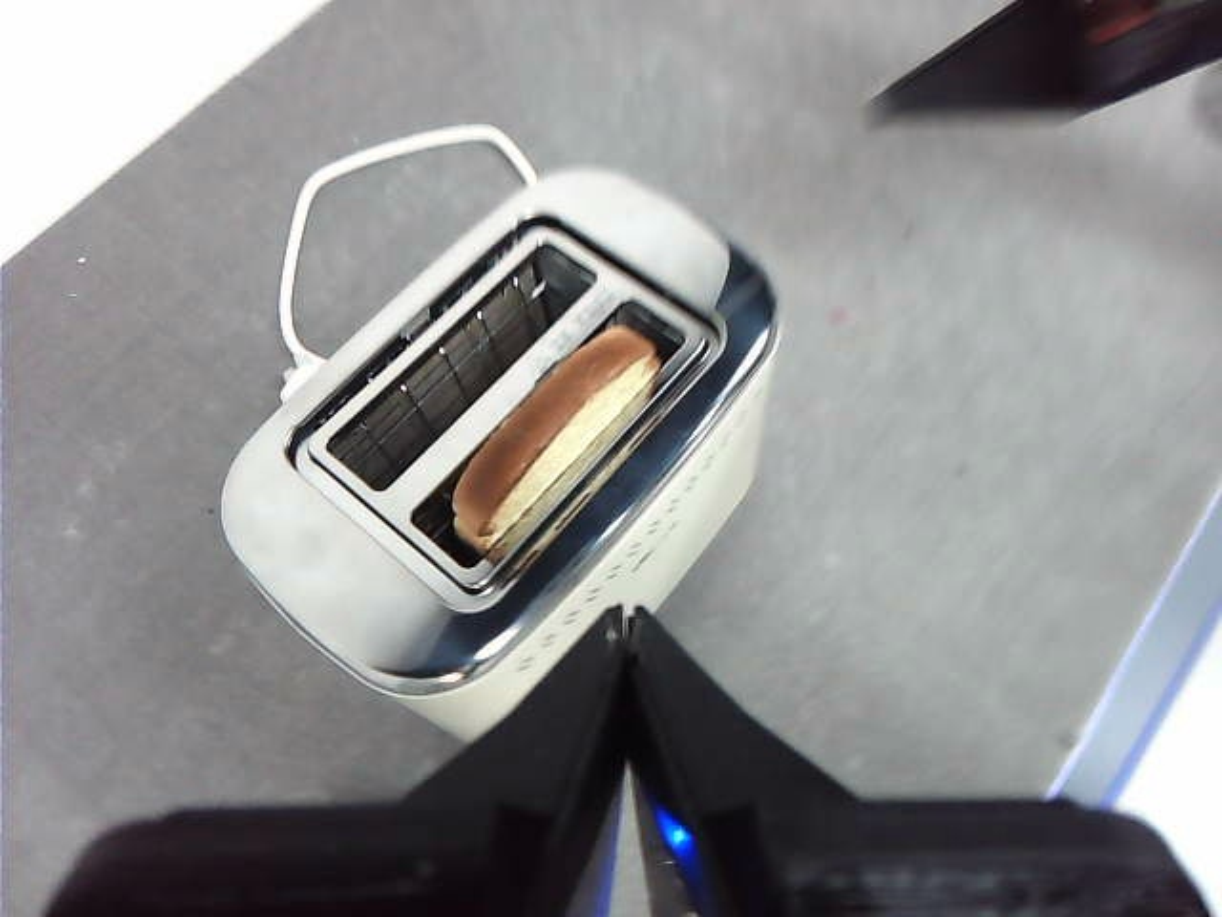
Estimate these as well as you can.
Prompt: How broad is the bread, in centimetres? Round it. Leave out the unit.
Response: 4

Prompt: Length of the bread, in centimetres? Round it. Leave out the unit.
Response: 12

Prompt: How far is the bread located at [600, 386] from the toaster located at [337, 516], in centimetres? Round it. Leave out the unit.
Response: 12

